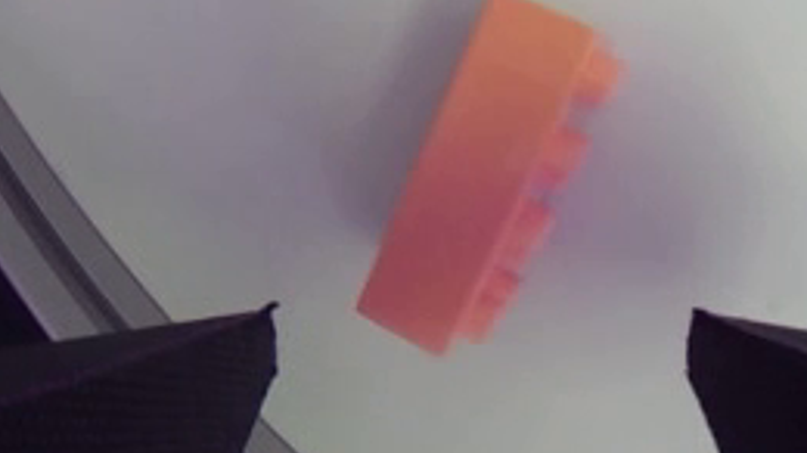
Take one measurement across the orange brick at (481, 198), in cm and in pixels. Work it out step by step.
Physical span ≈ 6.2 cm
Endpoints: (419, 343), (562, 13)
Span in the image = √((562 − 419)² + (343 − 13)²) = 360 px
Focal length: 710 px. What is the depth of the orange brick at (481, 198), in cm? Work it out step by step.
Depth = focal length × physical span ÷ span in the image = 710 × 6.2 ÷ 360 = 12.2 cm
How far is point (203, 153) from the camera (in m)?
0.166
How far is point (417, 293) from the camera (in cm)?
12.1
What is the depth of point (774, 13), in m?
0.129
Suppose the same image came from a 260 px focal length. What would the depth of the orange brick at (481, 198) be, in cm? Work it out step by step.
Depth = focal length × physical span ÷ span in the image = 260 × 6.2 ÷ 360 = 4.5 cm
